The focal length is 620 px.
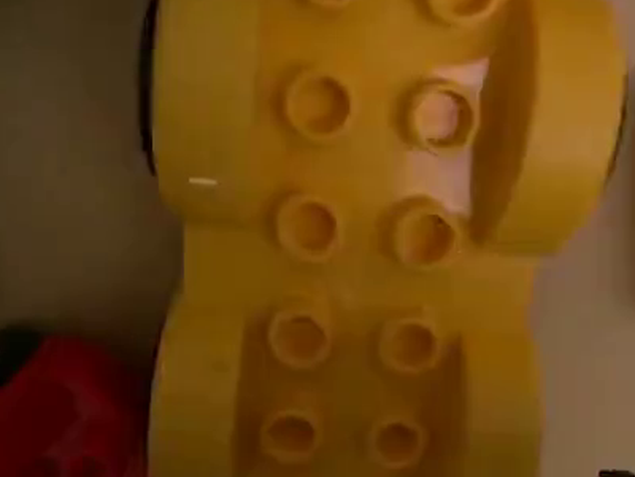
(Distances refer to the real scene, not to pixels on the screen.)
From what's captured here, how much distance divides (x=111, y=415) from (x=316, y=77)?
2.63 inches

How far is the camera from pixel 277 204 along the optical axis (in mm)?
84

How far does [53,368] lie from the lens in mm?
104

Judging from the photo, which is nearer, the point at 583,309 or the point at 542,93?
the point at 542,93

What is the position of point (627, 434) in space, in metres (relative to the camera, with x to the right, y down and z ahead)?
(0.066, 0.042, 0.126)

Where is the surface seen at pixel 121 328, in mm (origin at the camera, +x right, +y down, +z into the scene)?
(-37, 17, 119)

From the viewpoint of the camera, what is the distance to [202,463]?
8.5 centimetres

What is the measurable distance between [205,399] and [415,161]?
0.043 m

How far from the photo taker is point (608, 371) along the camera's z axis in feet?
0.395

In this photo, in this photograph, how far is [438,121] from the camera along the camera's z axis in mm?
81

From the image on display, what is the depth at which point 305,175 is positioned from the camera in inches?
3.26

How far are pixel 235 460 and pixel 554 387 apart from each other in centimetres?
6.9

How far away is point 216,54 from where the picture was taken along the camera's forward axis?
0.243 ft

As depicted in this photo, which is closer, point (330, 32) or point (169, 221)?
point (330, 32)

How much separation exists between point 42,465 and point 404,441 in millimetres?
60

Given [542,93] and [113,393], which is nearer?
[542,93]

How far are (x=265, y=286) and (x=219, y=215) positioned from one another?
0.012 m

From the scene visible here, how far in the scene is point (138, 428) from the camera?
0.351 ft

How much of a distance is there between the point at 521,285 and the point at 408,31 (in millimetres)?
38

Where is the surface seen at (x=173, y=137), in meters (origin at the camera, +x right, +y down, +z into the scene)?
(-0.017, -0.012, 0.076)

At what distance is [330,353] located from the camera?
0.089 metres
